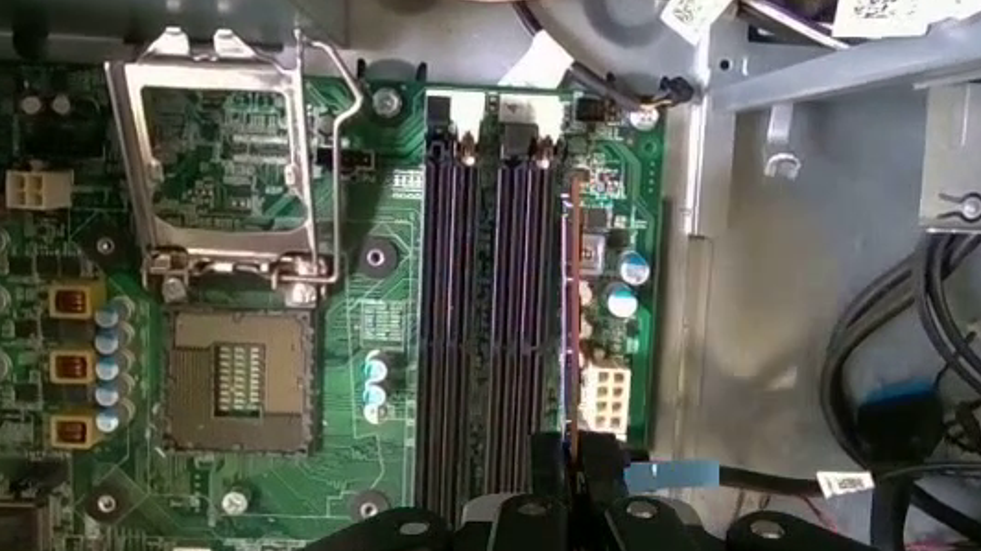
estimated 3D distance, the green motherboard at x=386, y=249 to the open CPU socket at x=238, y=376: 2 inches
the green motherboard camera depth: 8 inches
